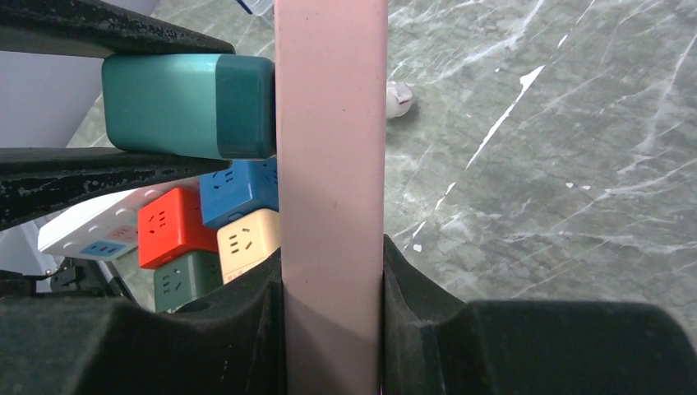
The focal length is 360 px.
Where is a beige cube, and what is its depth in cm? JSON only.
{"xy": [250, 236], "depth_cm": 29.1}
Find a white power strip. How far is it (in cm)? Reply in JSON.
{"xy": [93, 232], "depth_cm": 36.4}
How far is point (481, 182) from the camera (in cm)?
28.4
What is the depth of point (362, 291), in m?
0.094
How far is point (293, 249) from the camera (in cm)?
9.2
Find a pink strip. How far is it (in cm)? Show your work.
Location: (330, 32)
Endpoints: (280, 197), (383, 197)
Size in the image = 383 − 280 = 103 px
Actual size ≈ 2.6 cm
Depth = focal length × actual size ÷ size in the image = 360 × 2.6 ÷ 103 = 9.1 cm
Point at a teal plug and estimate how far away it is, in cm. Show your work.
Location: (190, 107)
Endpoints: (104, 106), (274, 106)
Size in the image = 274 − 104 = 170 px
Actual size ≈ 4.5 cm
Depth = focal length × actual size ÷ size in the image = 360 × 4.5 ÷ 170 = 9.5 cm
